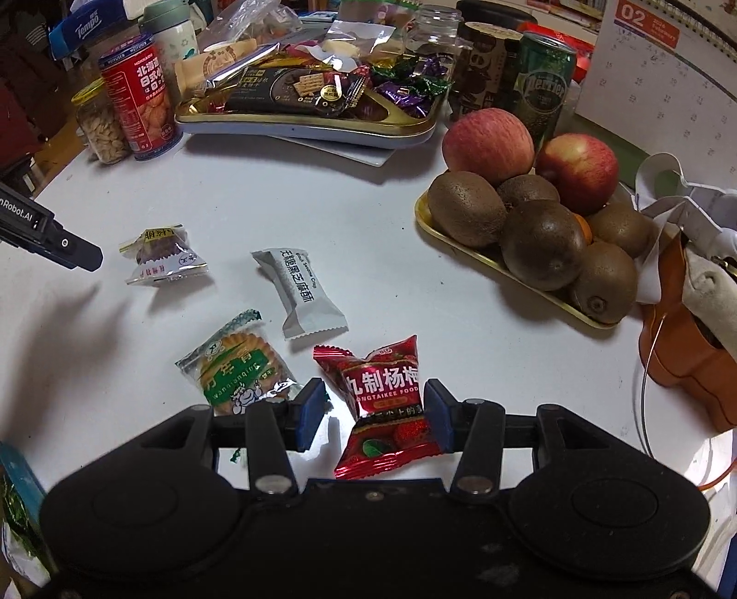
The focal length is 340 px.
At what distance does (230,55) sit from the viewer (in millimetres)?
322

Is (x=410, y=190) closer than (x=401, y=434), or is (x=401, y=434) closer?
(x=401, y=434)

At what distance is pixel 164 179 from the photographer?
1.034ft

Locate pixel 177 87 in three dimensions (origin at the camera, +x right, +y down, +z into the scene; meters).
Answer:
(-0.247, -0.271, 0.309)

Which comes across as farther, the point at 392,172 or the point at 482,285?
the point at 392,172

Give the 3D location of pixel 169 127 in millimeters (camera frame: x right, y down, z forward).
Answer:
(-260, -225, 333)

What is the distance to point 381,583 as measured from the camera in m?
0.04

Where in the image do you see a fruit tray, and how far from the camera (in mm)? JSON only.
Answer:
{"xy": [423, 217], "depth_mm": 260}

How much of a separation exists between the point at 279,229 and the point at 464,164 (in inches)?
6.22

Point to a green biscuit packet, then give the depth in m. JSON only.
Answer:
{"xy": [236, 369], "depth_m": 0.184}

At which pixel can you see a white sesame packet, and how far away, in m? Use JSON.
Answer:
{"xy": [299, 289], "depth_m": 0.212}

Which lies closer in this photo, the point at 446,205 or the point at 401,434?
the point at 401,434

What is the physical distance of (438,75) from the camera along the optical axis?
0.31 meters

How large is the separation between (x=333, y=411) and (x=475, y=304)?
0.395ft

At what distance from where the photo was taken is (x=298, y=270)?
22.1cm

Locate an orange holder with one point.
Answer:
(690, 358)

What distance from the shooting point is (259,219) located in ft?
0.91

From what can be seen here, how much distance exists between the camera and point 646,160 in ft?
0.73

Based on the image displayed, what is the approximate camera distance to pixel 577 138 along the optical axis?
0.750 ft

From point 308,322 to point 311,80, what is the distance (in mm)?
229

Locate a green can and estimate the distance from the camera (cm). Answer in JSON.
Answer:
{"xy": [543, 87], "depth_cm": 23.7}

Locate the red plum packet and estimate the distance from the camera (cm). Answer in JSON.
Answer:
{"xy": [384, 396], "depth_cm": 16.8}

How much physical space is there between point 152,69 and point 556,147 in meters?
0.43
